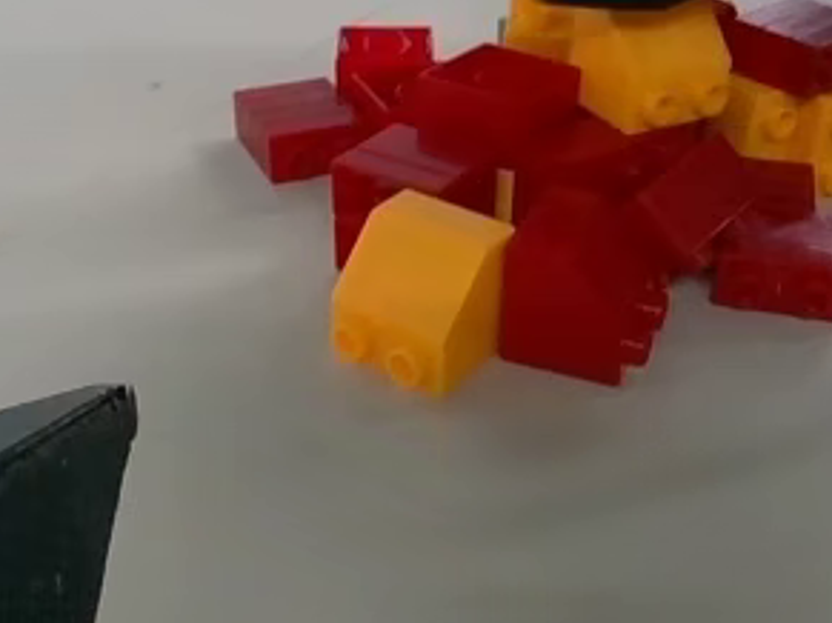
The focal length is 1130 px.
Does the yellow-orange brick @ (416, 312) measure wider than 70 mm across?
Nope.
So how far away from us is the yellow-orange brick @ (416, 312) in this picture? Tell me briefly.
Maybe 242 mm.
